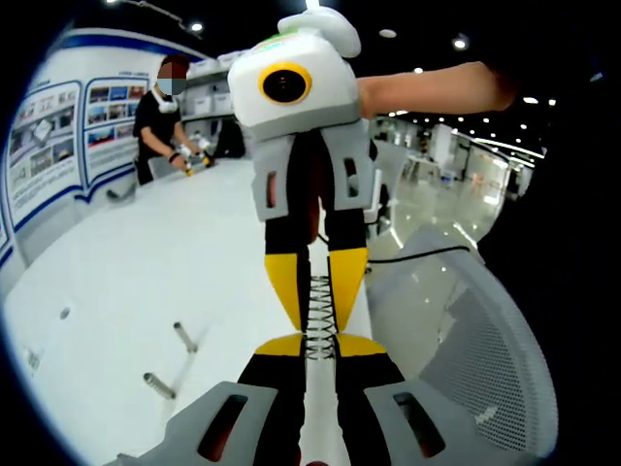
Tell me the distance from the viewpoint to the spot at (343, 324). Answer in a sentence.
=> I'd say 10.4 centimeters.
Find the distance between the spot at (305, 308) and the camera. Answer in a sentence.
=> I'd estimate 11.2 centimeters.
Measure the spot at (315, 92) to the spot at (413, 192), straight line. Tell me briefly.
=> approx 450.4 centimeters
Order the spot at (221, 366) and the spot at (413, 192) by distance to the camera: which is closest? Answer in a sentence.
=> The spot at (221, 366) is nearer.
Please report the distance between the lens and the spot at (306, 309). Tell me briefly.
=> Roughly 11.2 centimeters from the viewpoint.
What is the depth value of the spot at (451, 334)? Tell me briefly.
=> About 19.8 centimeters.
